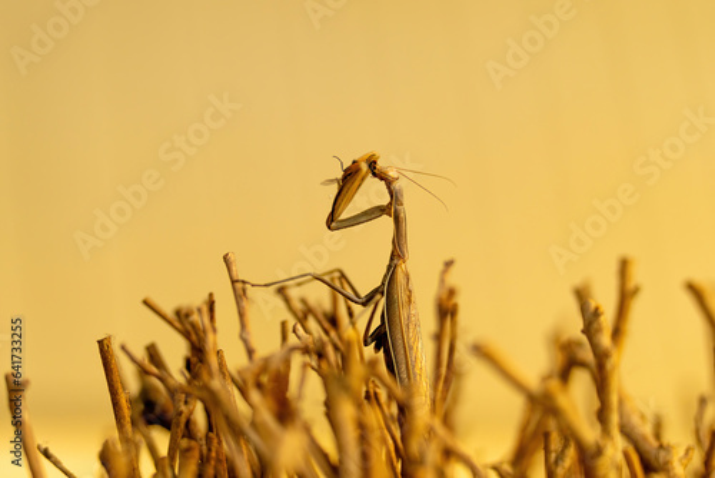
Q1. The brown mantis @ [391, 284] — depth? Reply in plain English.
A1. Measured from the camera, the brown mantis @ [391, 284] is 25cm away.

